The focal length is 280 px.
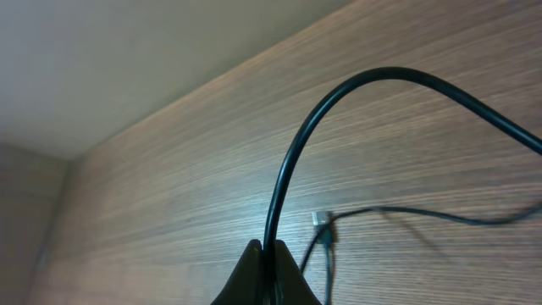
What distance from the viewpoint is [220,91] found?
0.42 meters

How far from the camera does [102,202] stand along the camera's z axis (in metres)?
0.56

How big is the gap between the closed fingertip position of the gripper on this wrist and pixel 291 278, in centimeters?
3.0

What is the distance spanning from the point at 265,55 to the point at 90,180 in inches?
20.89

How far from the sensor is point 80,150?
2.347ft

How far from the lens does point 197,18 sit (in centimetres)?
35.6

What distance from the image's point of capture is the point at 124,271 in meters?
0.42

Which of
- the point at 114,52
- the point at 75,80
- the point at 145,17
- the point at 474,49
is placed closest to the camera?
the point at 474,49

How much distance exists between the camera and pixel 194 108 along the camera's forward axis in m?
0.46

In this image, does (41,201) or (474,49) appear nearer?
(474,49)

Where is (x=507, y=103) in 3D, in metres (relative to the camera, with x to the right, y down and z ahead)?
(0.171, -0.035, 0.194)

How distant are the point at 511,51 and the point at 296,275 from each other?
0.807 feet

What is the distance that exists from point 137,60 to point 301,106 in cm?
28.3

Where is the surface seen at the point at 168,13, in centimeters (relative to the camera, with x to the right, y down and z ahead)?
(-12.8, -17.7, 35.0)

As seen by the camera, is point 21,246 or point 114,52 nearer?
point 114,52

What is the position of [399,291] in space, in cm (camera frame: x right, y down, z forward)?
(9.5, 10.1, 19.8)

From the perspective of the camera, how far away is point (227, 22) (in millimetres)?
361

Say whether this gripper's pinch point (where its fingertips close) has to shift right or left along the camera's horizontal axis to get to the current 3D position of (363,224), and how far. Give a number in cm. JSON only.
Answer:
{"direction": "right", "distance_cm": 8.0}

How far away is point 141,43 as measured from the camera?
395mm

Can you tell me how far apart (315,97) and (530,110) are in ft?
0.58

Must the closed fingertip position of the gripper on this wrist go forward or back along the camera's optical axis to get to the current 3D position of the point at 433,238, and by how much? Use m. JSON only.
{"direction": "forward", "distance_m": 0.101}

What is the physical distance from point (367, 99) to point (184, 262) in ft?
0.96

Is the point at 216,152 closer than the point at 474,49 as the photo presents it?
No

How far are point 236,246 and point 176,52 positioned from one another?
294 millimetres

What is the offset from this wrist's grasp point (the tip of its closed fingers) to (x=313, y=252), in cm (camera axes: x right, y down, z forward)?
(4.1, 5.6, 15.3)

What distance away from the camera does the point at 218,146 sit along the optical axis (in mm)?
383

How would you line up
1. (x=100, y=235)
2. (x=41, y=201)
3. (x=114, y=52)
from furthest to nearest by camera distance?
1. (x=41, y=201)
2. (x=100, y=235)
3. (x=114, y=52)
